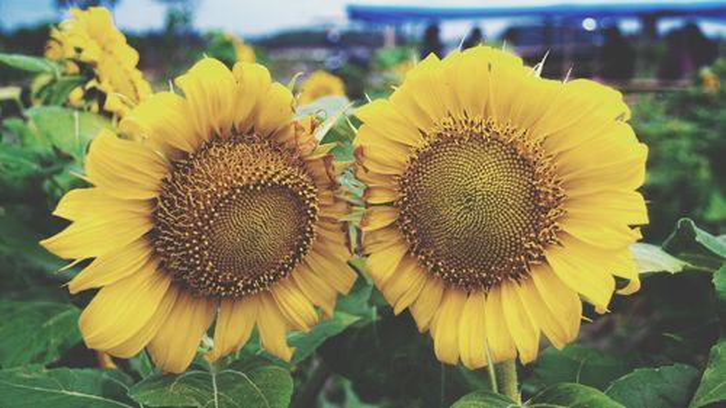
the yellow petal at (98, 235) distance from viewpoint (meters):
0.757
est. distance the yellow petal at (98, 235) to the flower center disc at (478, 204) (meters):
0.231
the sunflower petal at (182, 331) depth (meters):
0.791
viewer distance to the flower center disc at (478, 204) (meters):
0.810
